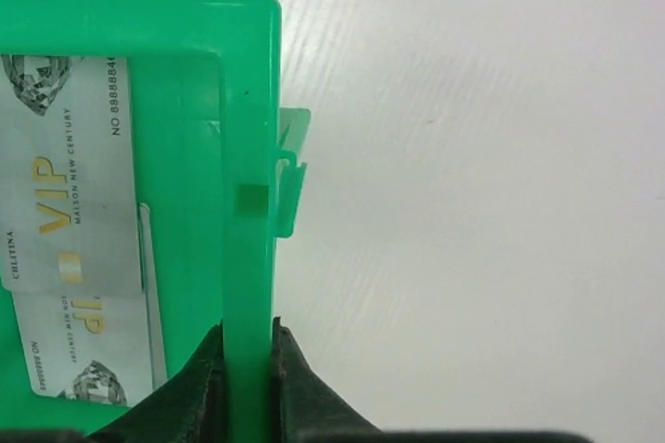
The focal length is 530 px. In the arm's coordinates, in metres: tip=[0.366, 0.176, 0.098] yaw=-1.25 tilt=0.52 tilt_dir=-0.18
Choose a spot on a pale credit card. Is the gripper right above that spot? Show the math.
Pale credit card: at (51, 112)
Going straight down, the gripper lands at: (209, 248)
Gap right in the picture ≈ -0.051 m
Gap up in the picture ≈ 0.055 m
Picture right, in the arm's axes = (cos(yaw), sin(yaw)) = (cos(-1.25), sin(-1.25)) = (0.315, -0.949)
Picture up, in the arm's axes = (-sin(yaw), cos(yaw)) = (0.949, 0.315)
Move = gap right × picture right + gap up × picture up = -0.051 × (0.315, -0.949) + 0.055 × (0.949, 0.315) = (0.036, 0.066) m
Target = tip + move = (0.366, 0.176) + (0.036, 0.066) = (0.402, 0.242) m
Length of the move = √(0.036² + 0.066²) = 0.075 m
Lined up (within 0.02 m)? 0.075 ≥ 0.02, so no
